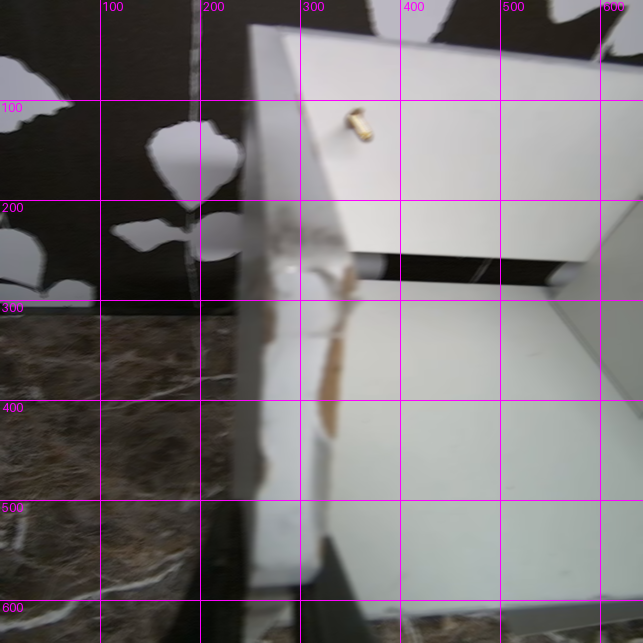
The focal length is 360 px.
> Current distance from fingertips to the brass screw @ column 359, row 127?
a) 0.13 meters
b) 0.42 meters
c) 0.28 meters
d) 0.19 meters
a) 0.13 meters
